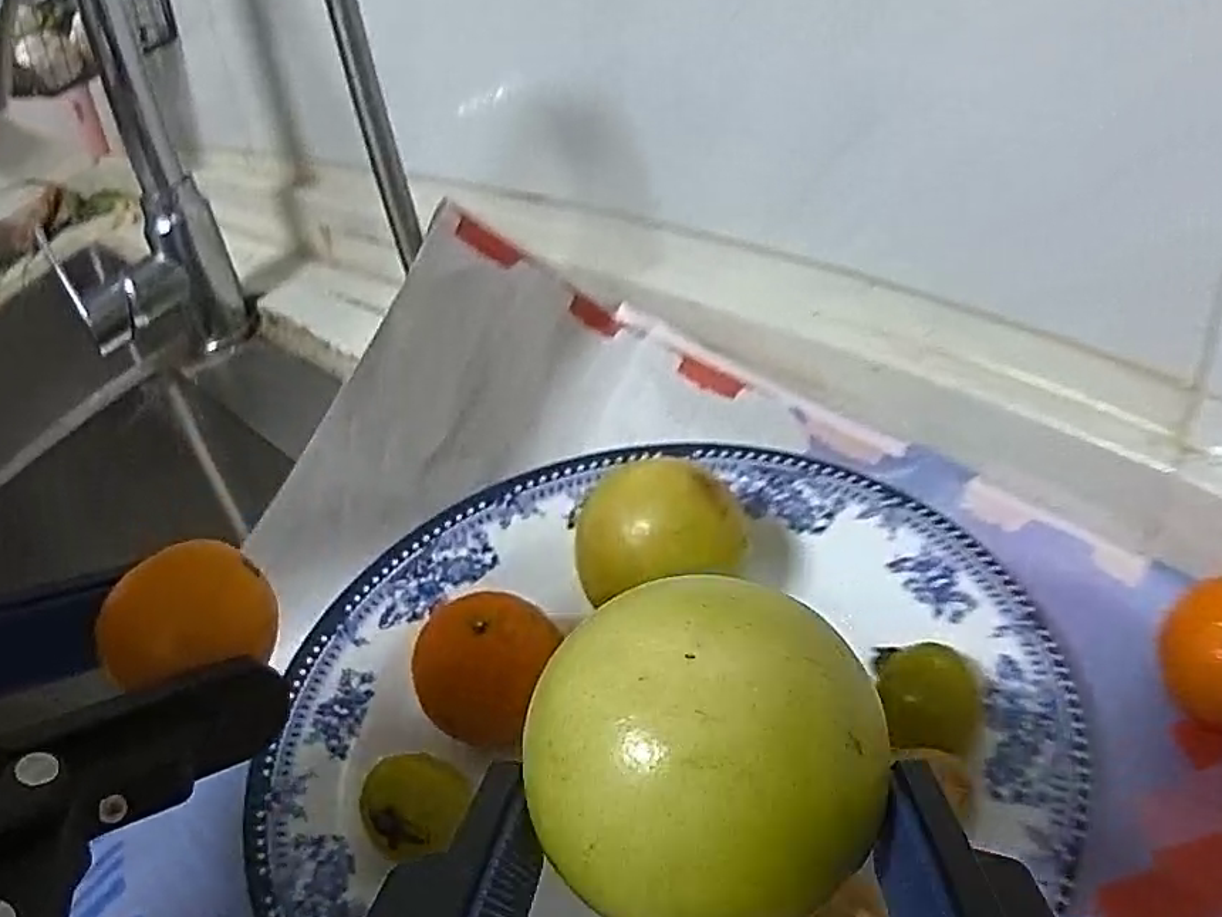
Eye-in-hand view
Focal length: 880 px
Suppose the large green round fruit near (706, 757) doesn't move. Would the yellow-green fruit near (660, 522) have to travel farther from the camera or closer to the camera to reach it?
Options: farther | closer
closer
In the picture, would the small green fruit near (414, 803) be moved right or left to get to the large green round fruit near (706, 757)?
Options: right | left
right
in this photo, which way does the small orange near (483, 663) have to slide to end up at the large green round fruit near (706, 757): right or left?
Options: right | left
right
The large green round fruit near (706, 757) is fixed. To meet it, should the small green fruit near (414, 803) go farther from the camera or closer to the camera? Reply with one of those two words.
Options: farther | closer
closer
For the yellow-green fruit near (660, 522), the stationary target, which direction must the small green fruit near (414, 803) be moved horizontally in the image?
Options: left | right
right
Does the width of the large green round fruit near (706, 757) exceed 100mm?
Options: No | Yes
No
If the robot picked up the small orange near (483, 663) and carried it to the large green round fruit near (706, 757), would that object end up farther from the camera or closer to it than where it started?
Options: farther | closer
closer
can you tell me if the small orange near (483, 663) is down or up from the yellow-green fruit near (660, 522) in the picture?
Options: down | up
down
